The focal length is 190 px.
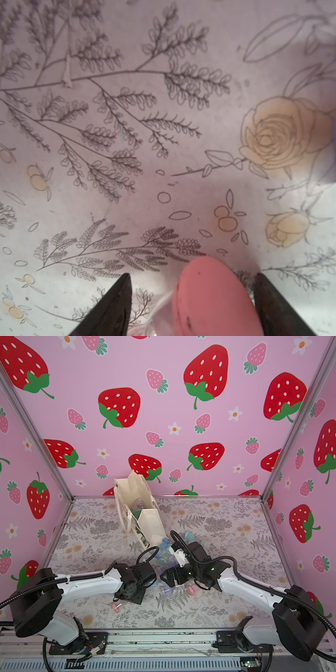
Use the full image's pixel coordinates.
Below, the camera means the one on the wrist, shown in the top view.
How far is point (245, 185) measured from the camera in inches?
2.96

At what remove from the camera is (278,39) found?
5.8 centimetres

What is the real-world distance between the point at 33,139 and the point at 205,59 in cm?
8.7

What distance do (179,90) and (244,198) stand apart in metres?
0.050

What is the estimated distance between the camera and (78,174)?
0.324ft

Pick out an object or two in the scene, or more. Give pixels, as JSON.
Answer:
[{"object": "small pink hourglass", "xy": [212, 296]}]

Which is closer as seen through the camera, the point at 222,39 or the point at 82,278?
the point at 222,39

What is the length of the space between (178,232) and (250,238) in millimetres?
34

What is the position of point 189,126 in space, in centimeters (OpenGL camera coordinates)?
(0.9, 1.5, -7.6)

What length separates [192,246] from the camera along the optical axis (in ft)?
0.302

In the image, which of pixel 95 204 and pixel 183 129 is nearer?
pixel 183 129

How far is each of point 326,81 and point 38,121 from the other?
11.9 cm

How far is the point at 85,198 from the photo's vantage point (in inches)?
4.02

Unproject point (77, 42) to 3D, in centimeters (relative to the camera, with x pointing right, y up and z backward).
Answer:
(-3.4, 4.5, -8.0)

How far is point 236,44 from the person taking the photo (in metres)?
0.063

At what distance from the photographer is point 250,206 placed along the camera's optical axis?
0.077 m

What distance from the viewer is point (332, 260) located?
0.239 feet

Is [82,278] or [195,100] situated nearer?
[195,100]
